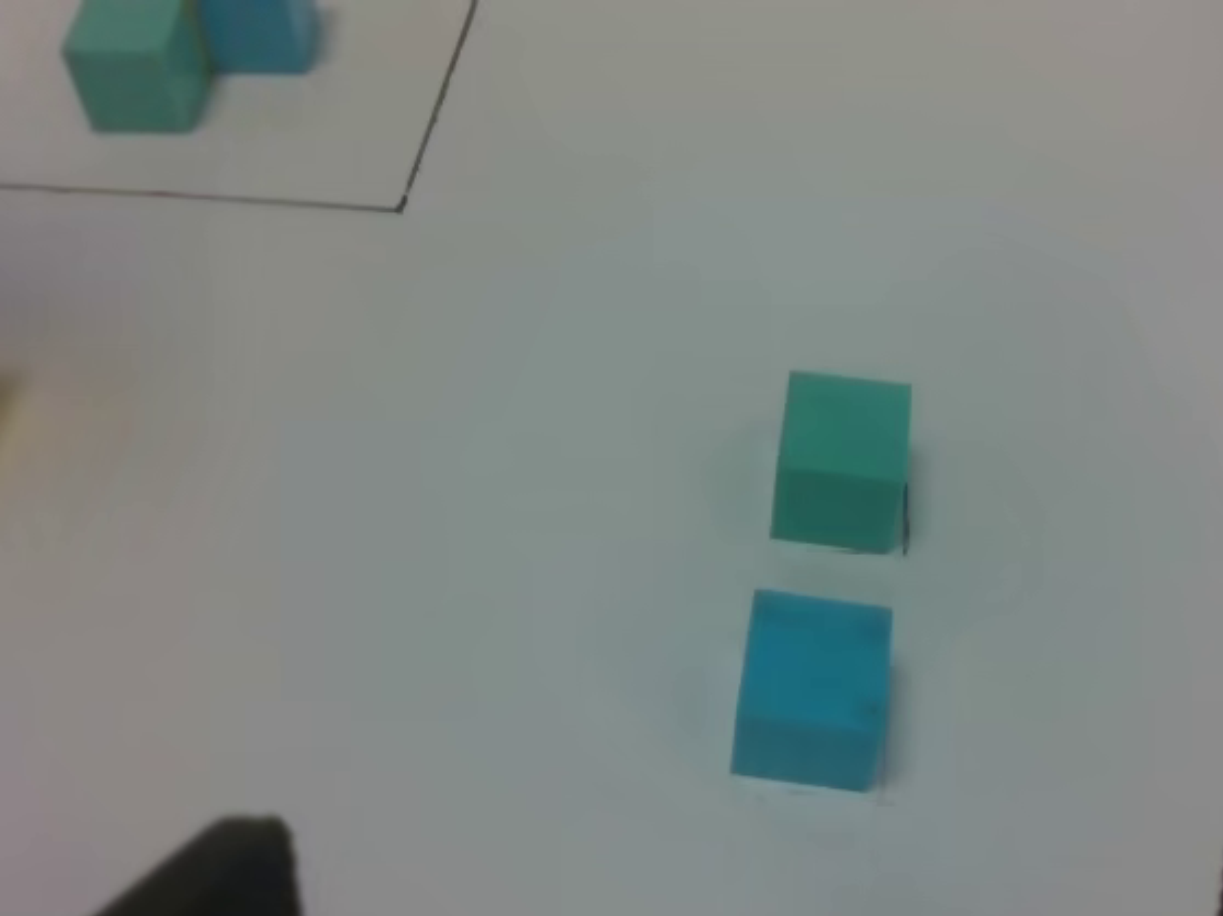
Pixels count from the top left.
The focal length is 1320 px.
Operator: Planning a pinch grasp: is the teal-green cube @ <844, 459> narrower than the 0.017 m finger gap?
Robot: no
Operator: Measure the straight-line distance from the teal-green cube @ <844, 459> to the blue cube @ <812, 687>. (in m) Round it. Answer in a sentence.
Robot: In the real scene, the teal-green cube @ <844, 459> and the blue cube @ <812, 687> are separated by 0.08 m, point to point.
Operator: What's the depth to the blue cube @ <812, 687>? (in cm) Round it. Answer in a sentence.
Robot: The z-distance from the camera to the blue cube @ <812, 687> is 36 cm.
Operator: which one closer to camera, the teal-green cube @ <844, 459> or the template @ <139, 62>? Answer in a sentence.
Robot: In this photo, of the teal-green cube @ <844, 459> and the template @ <139, 62>, the one closer to the camera is the teal-green cube.
